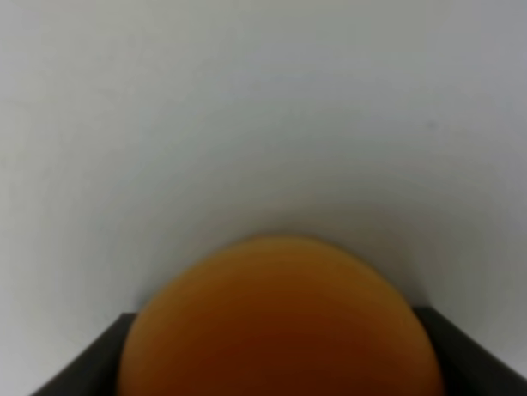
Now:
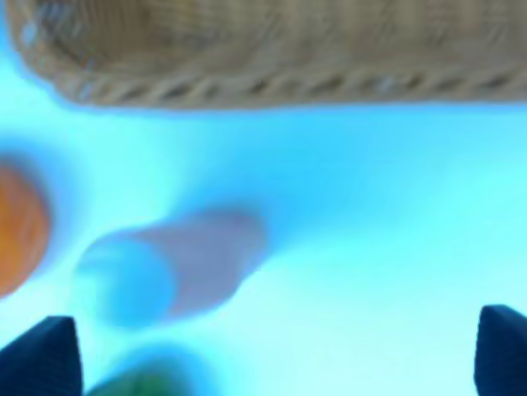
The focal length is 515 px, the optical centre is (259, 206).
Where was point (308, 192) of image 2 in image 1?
out of view
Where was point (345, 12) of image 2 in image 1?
out of view
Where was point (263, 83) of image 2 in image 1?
out of view
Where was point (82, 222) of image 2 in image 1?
out of view
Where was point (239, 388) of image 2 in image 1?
out of view
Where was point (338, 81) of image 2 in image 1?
out of view
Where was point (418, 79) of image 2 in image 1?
out of view
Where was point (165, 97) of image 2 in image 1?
out of view
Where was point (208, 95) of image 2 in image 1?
out of view
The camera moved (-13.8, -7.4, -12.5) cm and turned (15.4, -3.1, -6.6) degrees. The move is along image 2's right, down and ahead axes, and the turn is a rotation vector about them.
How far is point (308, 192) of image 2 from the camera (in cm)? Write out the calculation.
In image 1: out of view, so can't triangulate
Depth by eye ≈ 24.9 cm
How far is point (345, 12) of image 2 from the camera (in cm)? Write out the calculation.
In image 1: out of view, so can't triangulate
Depth by eye ≈ 22.9 cm
